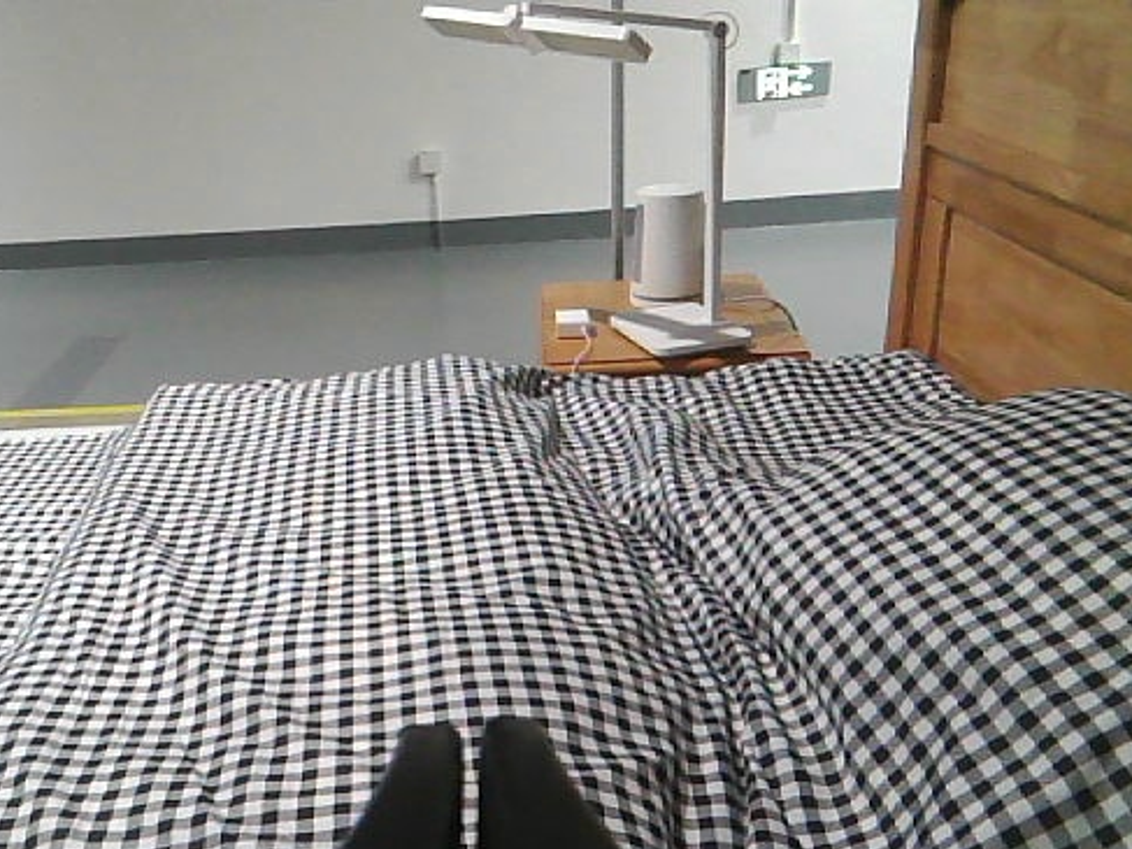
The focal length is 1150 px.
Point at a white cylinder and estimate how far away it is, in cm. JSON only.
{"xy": [670, 208], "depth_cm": 188.3}
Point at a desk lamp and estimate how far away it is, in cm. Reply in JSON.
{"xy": [682, 326], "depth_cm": 178.7}
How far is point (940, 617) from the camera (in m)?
0.75
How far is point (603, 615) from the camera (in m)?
0.90
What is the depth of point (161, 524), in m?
1.10
